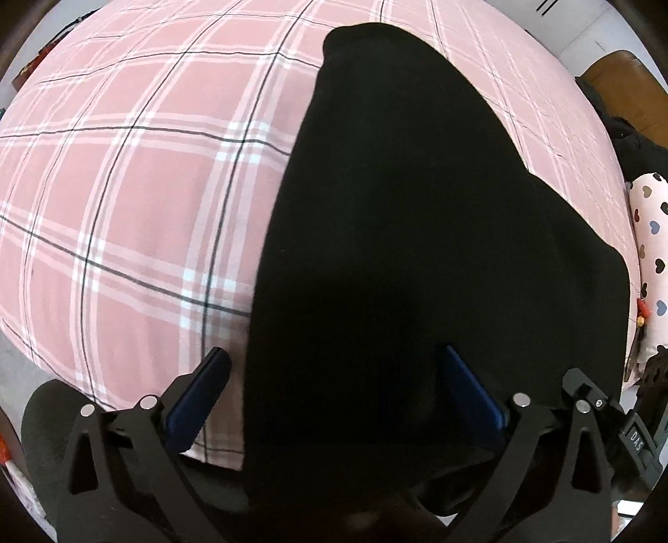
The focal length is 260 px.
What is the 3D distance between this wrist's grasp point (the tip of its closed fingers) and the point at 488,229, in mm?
116

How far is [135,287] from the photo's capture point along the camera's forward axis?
4.38 inches

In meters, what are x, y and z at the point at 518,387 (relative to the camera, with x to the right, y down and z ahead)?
(0.117, 0.070, 0.121)

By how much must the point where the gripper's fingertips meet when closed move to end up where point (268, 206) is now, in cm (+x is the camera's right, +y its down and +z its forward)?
(-3.5, -7.3, 0.3)

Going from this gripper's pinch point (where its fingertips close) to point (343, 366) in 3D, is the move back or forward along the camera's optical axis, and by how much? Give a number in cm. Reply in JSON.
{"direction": "back", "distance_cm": 2.1}

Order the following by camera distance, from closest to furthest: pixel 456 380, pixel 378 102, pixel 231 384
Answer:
1. pixel 456 380
2. pixel 231 384
3. pixel 378 102

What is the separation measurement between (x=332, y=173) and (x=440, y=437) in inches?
5.85

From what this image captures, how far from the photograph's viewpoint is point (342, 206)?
0.123 metres

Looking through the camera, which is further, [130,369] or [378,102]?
[378,102]

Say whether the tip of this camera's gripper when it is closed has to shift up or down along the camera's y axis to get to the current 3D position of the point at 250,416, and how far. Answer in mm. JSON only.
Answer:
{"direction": "down", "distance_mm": 30}

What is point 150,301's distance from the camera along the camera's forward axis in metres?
0.113

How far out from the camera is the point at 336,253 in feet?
0.389

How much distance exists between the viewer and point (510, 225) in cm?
14.3

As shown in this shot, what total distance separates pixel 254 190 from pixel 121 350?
0.121 meters

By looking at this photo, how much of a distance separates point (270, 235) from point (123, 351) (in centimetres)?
10.9

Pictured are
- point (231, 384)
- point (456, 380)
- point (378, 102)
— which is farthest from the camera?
point (378, 102)

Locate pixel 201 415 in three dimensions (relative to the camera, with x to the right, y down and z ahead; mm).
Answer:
(-52, 55, 81)

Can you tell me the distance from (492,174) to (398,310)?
12.7 centimetres

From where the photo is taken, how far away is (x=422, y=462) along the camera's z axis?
0.334ft

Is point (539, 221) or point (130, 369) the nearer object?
point (130, 369)

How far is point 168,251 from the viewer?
11.8 cm

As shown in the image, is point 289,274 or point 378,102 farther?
point 378,102

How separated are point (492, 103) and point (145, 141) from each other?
0.335 meters

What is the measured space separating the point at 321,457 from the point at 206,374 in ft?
0.211

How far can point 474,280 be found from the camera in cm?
12.9

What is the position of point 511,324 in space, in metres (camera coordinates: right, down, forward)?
(0.108, 0.029, 0.129)

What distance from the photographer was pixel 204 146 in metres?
0.129
